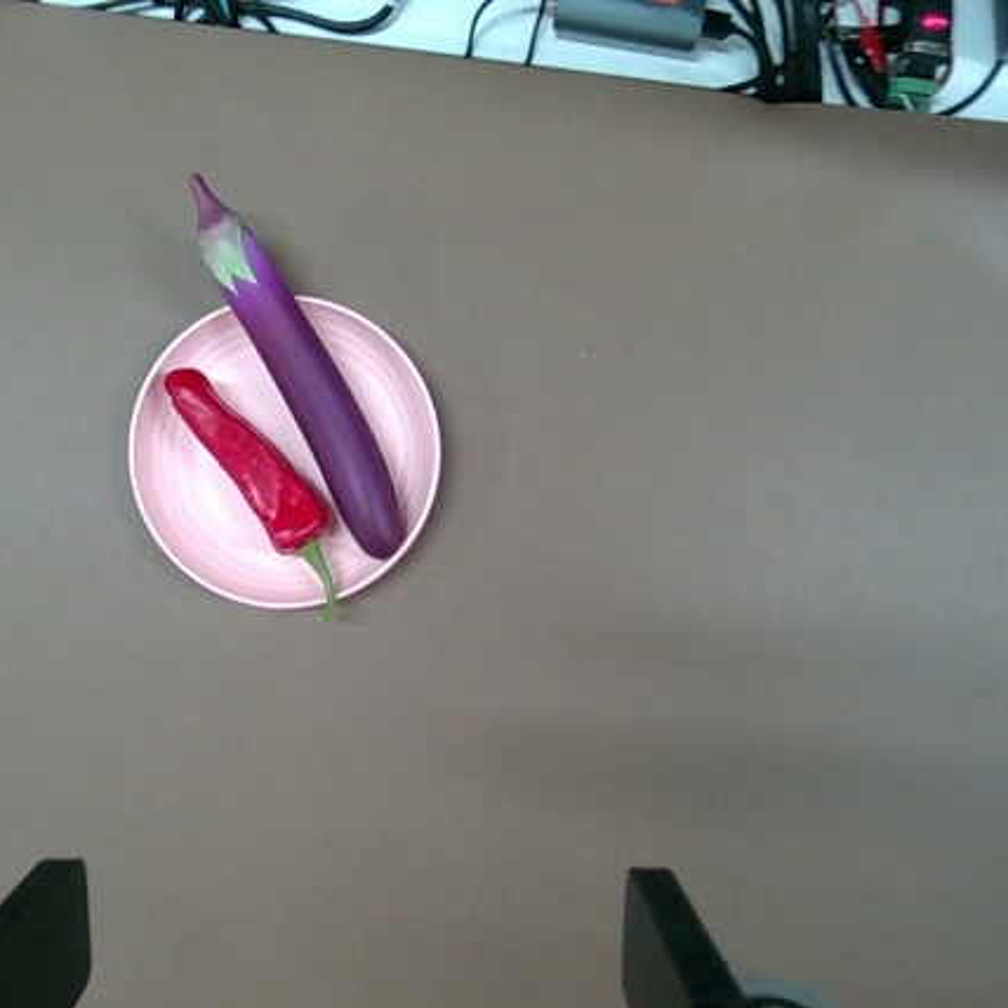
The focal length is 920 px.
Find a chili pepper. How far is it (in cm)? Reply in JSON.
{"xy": [246, 465], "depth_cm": 56.3}
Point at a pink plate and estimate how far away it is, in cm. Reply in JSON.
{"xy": [182, 469], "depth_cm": 59.8}
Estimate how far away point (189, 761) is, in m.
0.612
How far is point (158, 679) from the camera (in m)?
0.611
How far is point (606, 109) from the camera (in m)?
0.595
